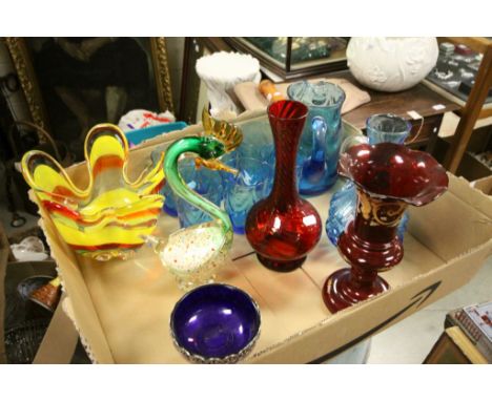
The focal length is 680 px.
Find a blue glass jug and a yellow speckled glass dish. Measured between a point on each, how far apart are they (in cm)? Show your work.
Blue glass jug: pixel (319, 133), depth ≈ 106.7 cm
Yellow speckled glass dish: pixel (102, 198), depth ≈ 105.0 cm
Gap across the image ≈ 35.0 cm
Depth gap = 106.7 - 105.0 = 1.7 cm
Straight-line distance = sqrt(gap across the image^2 + depth gap^2) = sqrt(35.0^2 + 1.7^2) = 35.0 cm
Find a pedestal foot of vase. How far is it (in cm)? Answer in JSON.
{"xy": [349, 290], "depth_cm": 94.3}
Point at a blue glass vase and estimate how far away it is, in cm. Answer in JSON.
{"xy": [348, 190], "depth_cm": 101.9}
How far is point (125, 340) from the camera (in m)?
0.902
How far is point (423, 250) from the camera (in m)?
1.034
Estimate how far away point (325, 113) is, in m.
1.067
